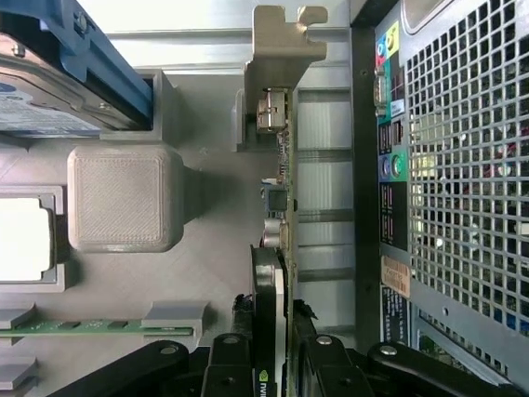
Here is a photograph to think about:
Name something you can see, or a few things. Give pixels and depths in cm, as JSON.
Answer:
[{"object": "gpu", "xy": [279, 207], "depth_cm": 15.0}]

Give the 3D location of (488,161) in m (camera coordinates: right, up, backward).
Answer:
(0.079, 0.013, -0.130)

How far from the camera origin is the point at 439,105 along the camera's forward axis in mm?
161

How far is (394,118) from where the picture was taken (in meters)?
0.204

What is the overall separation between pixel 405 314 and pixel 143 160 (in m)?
0.202

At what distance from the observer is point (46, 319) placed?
0.231 m

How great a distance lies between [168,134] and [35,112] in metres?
0.069

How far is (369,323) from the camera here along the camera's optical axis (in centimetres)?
23.3

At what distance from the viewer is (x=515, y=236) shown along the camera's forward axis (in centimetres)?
11.8

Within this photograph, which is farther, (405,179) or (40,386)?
(40,386)

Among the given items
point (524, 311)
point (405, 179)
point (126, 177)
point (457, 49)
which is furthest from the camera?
point (405, 179)

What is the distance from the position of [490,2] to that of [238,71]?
0.149 meters

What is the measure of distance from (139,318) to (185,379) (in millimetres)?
158

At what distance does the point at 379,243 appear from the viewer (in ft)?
0.753

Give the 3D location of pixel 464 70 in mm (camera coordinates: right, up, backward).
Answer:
(78, 50, -143)

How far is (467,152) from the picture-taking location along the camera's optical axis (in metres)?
0.142

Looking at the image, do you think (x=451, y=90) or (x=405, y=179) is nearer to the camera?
(x=451, y=90)

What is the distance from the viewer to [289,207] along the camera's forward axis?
146 mm
